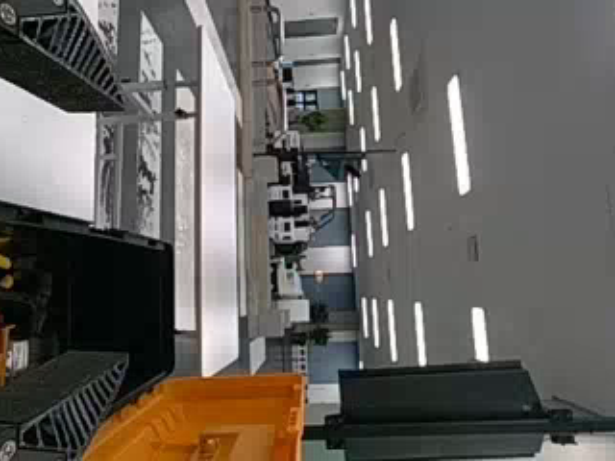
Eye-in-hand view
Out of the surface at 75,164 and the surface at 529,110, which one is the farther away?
The surface at 529,110 is further.

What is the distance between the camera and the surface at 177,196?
Roughly 3.39 m.

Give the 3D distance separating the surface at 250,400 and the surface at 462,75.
Close to 4.68 m.

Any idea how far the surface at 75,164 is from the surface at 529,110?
Best guess: 3.42 m.

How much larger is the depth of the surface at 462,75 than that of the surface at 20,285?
Depth difference is 4.03 m.

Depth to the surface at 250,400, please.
Roughly 0.54 m.

